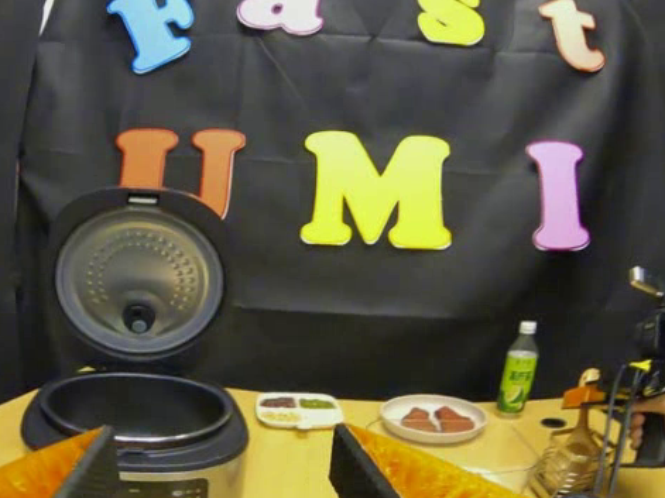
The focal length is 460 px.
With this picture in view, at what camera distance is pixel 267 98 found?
3.433ft

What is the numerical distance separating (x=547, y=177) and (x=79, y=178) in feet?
3.808

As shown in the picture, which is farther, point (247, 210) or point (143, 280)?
point (247, 210)

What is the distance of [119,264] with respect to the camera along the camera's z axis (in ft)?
1.523

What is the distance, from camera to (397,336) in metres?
1.033

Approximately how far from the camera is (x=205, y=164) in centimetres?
102.4

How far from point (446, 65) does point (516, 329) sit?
77.2 cm

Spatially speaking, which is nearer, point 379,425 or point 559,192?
point 379,425

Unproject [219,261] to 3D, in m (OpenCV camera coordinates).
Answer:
(-0.126, 0.017, 0.492)

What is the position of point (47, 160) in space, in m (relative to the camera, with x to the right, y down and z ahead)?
(-0.706, -0.258, 0.945)

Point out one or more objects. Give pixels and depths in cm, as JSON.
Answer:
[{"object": "rice cooker", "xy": [137, 453], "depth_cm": 30.8}, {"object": "holder", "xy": [569, 462], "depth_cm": 44.8}]

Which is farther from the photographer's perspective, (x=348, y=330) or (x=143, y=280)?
(x=348, y=330)

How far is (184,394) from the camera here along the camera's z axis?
1.556 feet

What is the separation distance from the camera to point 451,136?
1.074 metres

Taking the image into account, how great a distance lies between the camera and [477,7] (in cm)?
106.6

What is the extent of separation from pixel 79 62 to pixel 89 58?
31mm

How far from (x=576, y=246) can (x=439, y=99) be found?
1.762 feet

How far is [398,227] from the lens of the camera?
105.6 centimetres
